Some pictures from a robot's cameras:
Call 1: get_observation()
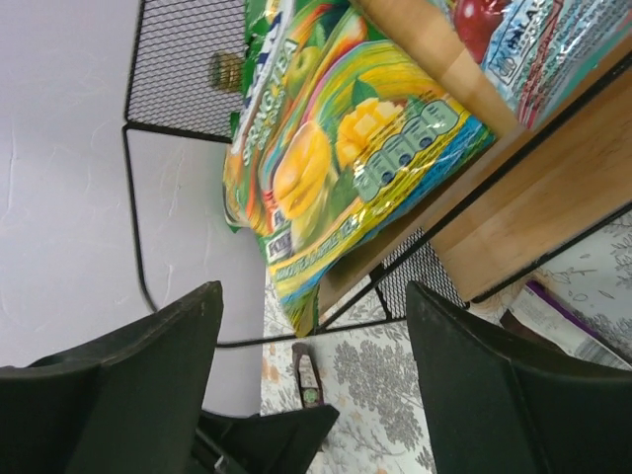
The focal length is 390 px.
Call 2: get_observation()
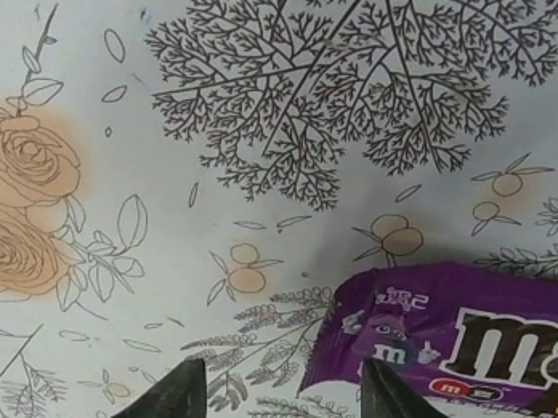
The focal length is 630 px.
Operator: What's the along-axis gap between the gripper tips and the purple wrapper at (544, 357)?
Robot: around 1.2 centimeters
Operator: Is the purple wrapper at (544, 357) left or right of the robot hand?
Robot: right
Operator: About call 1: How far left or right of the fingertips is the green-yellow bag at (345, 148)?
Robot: 1.3 centimeters right
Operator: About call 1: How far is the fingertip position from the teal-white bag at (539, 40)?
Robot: around 10.4 centimeters
